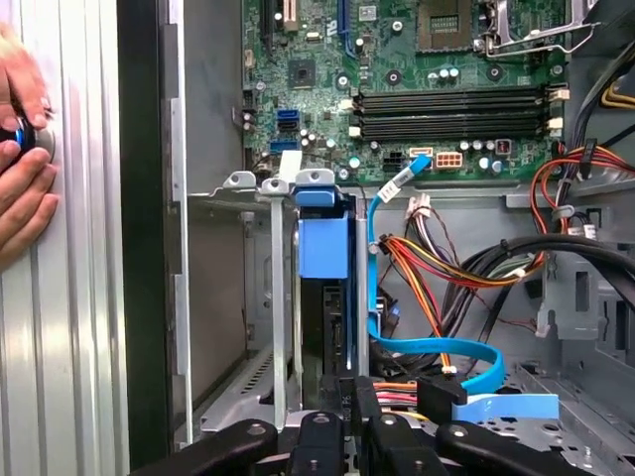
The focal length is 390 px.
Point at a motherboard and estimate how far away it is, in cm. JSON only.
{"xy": [362, 84], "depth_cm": 30.3}
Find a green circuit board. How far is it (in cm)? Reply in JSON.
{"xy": [314, 49], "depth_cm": 30.8}
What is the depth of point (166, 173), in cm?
16.7
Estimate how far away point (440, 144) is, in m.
0.297
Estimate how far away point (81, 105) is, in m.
0.355
